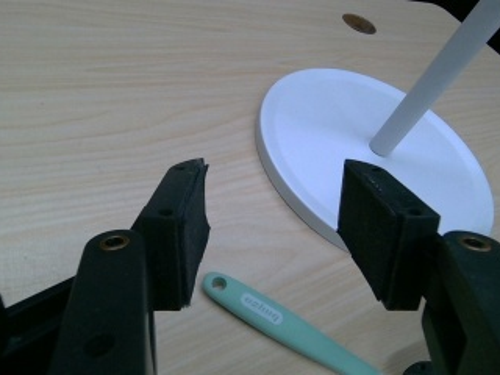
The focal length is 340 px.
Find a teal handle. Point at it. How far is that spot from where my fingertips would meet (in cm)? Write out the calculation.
Where the fingertips would meet: pixel (281, 193), depth: about 11.2 cm
Teal handle: pixel (269, 316), depth: about 17.8 cm
Ahead = object depth - fingertip depth = 17.8 - 11.2 = 6.6 cm
Right of the fingertips: about 0.0 cm
Down from the fingertips: about 6.6 cm
Total distance = sqrt(ahead^2 + right^2 + down^2) = sqrt(6.6^2 + 0.0^2 + 6.6^2) = 9.3 cm
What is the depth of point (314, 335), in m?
0.180
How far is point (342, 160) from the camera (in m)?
0.264
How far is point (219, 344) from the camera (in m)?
0.171
